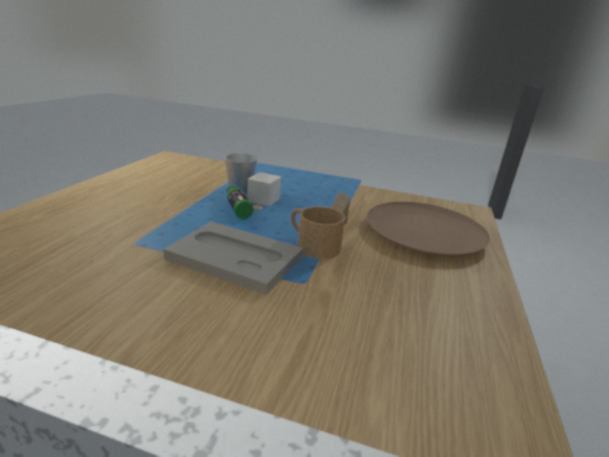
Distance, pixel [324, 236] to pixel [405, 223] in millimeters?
~284 mm
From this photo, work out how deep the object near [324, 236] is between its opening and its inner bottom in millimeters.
~67 mm
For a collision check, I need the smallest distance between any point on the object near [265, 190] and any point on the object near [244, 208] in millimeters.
~12 mm
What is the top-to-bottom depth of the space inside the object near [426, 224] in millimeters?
~20 mm
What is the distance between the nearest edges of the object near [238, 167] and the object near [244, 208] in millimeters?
~23 mm
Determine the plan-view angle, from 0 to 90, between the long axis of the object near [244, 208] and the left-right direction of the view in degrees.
~69°
